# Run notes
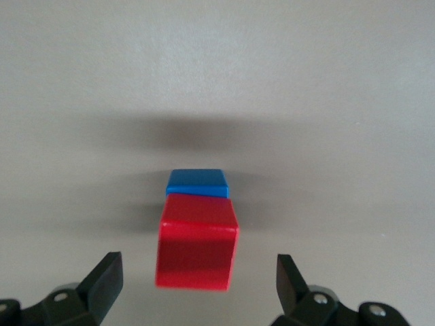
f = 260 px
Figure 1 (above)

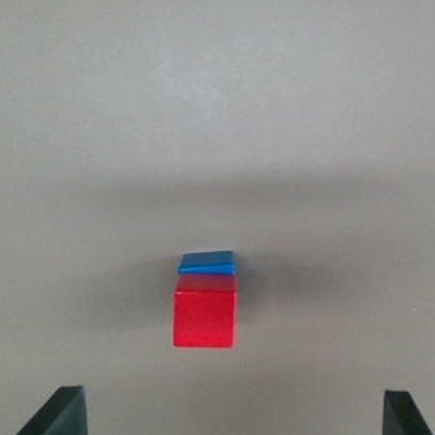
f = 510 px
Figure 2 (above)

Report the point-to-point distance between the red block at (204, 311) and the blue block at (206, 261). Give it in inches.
2.7

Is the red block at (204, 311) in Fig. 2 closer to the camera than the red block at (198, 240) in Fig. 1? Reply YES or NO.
NO.

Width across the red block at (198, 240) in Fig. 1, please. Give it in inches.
1.9

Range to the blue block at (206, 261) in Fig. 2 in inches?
18.2

